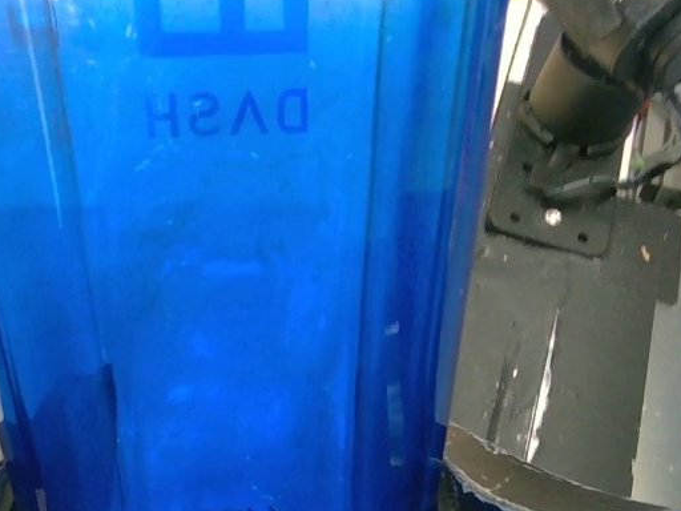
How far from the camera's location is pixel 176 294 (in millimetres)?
63

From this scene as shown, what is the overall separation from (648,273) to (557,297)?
5.7 centimetres

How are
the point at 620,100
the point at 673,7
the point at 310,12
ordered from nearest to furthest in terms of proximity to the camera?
the point at 310,12 < the point at 673,7 < the point at 620,100

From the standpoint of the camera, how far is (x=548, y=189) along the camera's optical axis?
1.196 ft

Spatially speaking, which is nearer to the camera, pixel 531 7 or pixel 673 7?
pixel 673 7

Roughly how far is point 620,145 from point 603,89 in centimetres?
6.1

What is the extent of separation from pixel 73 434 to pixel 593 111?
1.169 feet

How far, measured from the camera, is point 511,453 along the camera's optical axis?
0.300 meters

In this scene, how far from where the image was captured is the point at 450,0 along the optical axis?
0.198 ft

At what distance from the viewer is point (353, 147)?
2.47 inches

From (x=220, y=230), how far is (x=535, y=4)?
48.0cm

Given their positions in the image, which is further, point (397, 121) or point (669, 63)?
point (669, 63)

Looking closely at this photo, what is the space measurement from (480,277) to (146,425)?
301 millimetres

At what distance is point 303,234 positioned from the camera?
65 millimetres

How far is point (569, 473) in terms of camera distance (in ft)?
0.971

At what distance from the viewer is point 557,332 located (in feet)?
1.095

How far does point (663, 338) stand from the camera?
0.337 m

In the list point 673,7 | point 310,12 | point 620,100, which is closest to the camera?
point 310,12

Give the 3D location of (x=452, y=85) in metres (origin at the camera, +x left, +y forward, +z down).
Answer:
(-0.012, 0.063, -0.018)

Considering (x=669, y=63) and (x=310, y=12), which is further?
(x=669, y=63)

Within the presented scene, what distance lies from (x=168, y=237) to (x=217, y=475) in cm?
3.3

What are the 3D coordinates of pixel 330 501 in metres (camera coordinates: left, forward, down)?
(0.001, 0.077, 0.034)

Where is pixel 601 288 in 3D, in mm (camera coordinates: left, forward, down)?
(-149, 348, 19)
